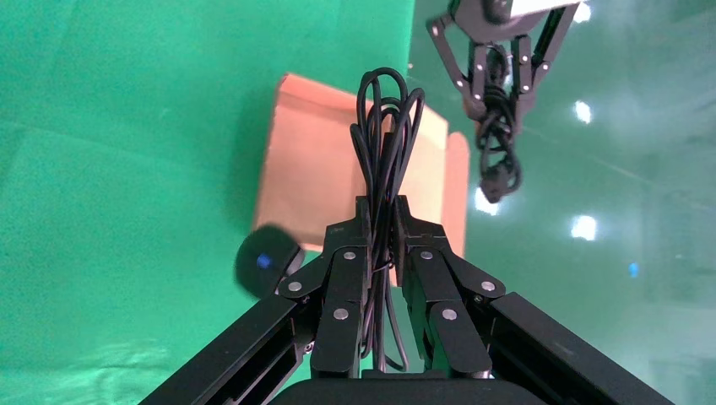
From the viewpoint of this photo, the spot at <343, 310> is 89 millimetres away.
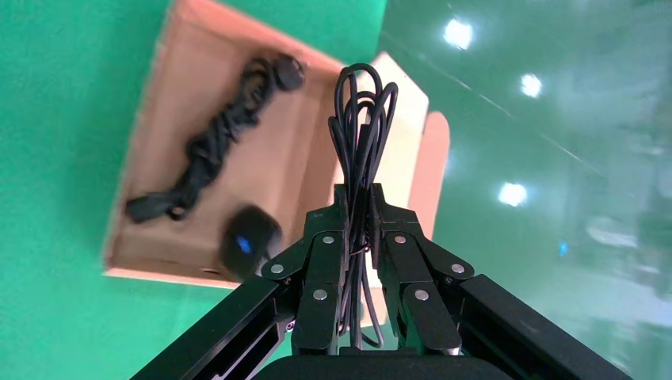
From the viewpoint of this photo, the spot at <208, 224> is 335 millimetres away.
